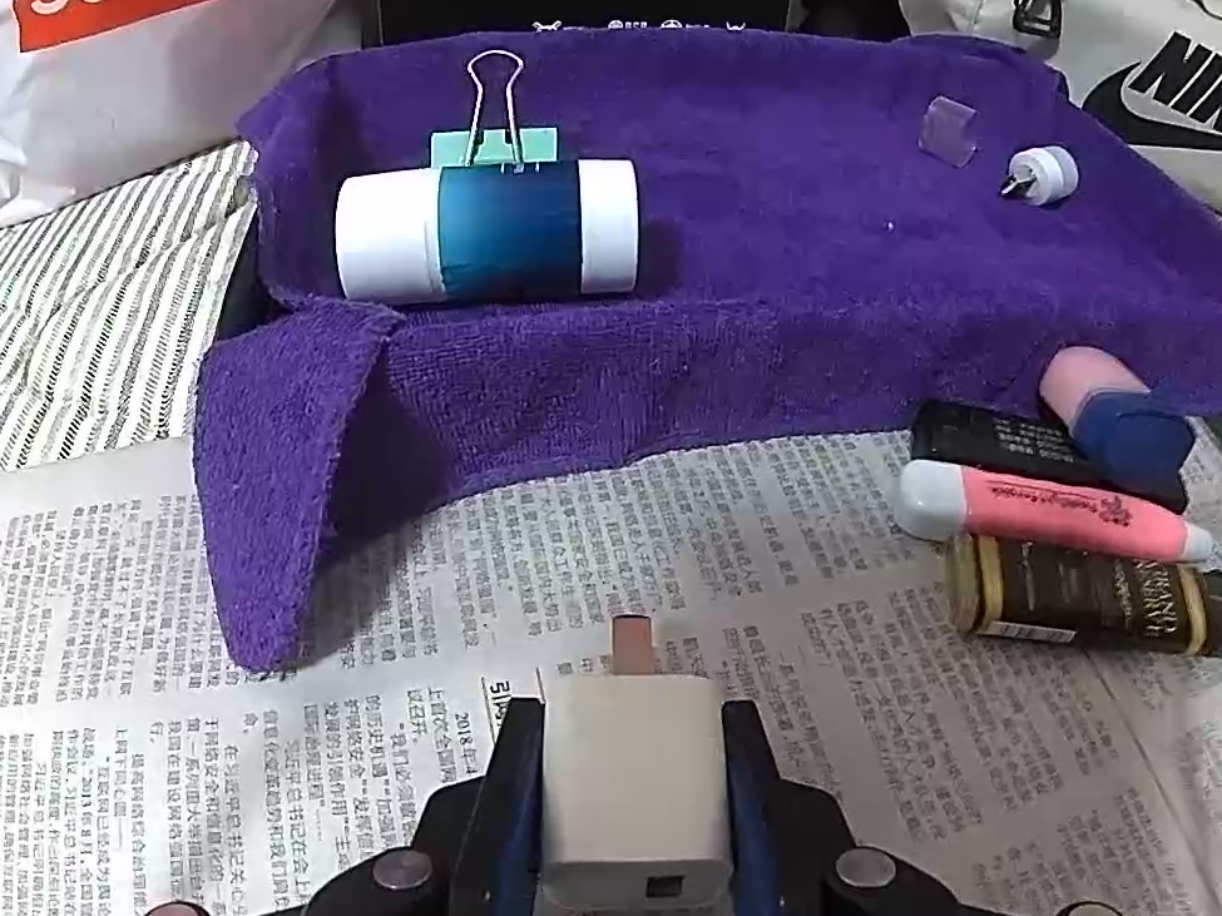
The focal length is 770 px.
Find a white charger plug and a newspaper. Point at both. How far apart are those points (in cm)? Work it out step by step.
White charger plug: pixel (638, 830), depth ≈ 9.4 cm
Newspaper: pixel (80, 762), depth ≈ 11.5 cm
Offset in the image plane ≈ 10.7 cm
Depth offset = 11.5 − 9.4 = 2.1 cm
Total distance = √(offset in the image plane² + depth offset²) = √(10.7² + 2.1²) = 10.9 cm
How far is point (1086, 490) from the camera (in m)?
0.16
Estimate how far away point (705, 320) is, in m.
0.14
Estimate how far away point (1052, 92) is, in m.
0.28
